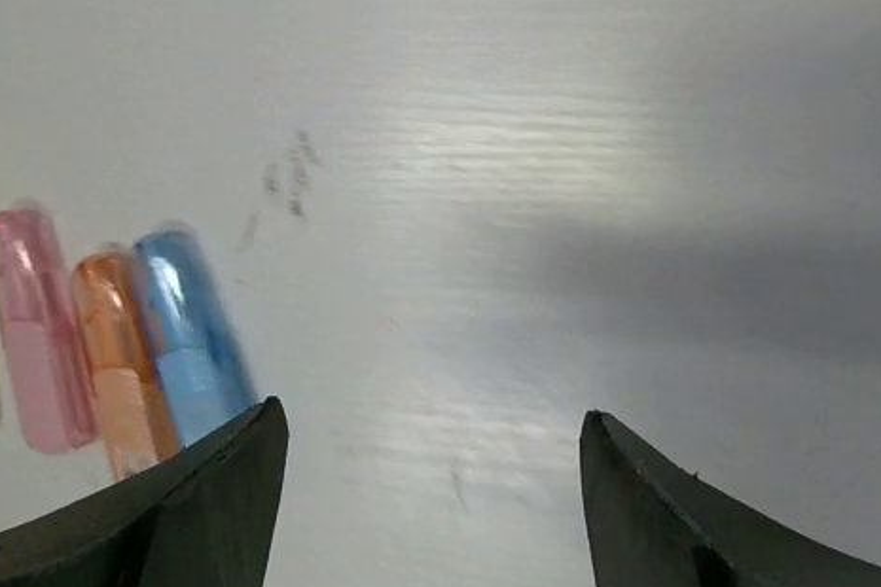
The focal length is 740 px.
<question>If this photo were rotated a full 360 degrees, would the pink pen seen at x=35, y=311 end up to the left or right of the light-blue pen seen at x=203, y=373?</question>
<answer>left</answer>
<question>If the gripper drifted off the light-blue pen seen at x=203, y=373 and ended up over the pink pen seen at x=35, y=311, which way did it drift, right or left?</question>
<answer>left</answer>
